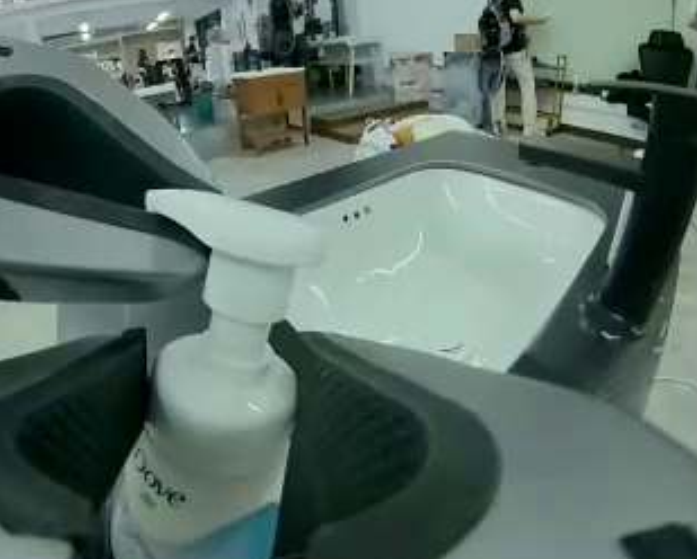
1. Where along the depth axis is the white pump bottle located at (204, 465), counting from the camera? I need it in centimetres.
Maybe 10 cm.
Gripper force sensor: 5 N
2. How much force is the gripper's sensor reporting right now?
5 N
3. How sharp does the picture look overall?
Rather soft and slightly blurry
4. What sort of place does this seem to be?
It looks like a large indoor workspace or lab with furniture in the background.
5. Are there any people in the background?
Yes, there are people in the background.
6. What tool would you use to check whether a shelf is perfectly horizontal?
A spirit level
